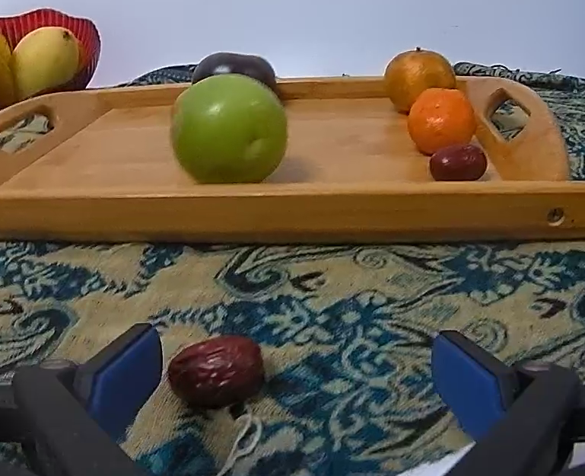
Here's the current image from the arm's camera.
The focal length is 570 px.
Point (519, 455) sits 66 mm from the camera.
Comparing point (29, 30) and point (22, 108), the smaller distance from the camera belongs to point (22, 108).
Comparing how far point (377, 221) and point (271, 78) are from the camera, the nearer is point (377, 221).
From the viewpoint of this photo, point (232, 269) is 243 mm away.
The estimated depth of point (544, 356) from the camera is 182 mm.
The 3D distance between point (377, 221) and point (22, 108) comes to 295 mm.
